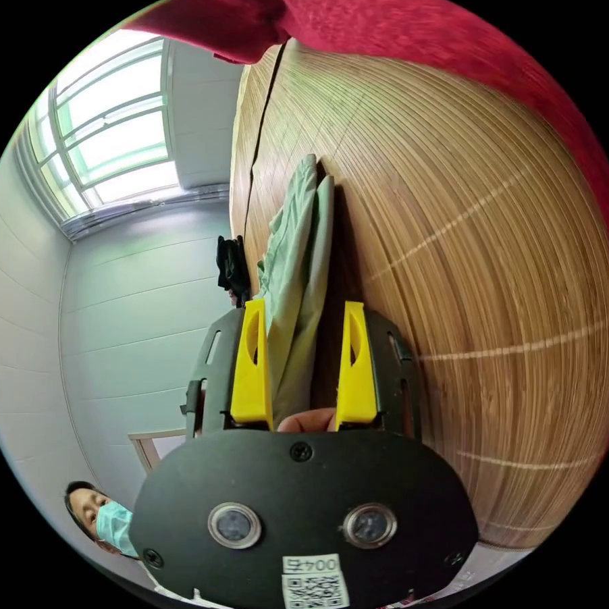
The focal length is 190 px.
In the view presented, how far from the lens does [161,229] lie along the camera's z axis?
2.216m

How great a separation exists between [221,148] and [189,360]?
272.6 cm

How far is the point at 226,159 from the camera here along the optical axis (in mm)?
2036

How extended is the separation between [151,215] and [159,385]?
248.3 centimetres

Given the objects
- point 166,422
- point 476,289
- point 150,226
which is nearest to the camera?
point 476,289

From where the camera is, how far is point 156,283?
1994 mm

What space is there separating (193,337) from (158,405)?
0.991 metres

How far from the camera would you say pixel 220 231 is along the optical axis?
2.609 meters

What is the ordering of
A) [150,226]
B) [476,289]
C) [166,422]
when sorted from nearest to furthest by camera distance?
[476,289] → [166,422] → [150,226]

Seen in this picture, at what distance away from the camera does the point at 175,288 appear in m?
2.109

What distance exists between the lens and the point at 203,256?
2414 millimetres

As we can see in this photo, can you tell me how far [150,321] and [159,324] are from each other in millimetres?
136

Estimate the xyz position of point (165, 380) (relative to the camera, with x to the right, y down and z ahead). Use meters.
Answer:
(-1.658, 0.889, 1.767)

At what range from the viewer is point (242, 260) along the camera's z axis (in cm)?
111.4

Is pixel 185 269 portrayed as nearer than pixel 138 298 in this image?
No

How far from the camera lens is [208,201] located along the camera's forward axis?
258.6 centimetres

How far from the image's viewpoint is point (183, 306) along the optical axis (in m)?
2.094

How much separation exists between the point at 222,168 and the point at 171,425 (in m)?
3.514

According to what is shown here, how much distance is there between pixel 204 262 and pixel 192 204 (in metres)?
1.116

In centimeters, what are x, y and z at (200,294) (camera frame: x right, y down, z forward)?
(-137.0, -13.5, 225.0)

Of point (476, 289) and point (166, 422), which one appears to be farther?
point (166, 422)

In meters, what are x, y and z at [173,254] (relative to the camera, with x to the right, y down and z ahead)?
(-1.844, -0.713, 2.218)
